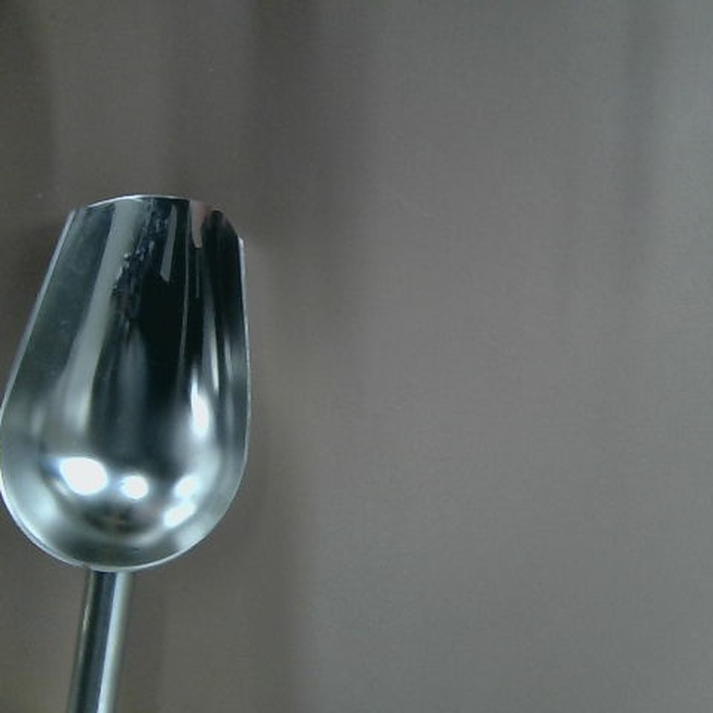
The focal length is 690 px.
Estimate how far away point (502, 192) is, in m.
0.286
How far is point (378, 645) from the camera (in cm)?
31.7
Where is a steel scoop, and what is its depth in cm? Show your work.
Position in the image: (124, 401)
Opposite edges: (121, 198), (121, 654)
Size in pixels = 654 − 198 = 456 px
True size ≈ 18.1 cm
Depth = focal length × true size ÷ size in pixels = 690 × 18.1 ÷ 456 = 27.4 cm
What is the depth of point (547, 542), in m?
0.308
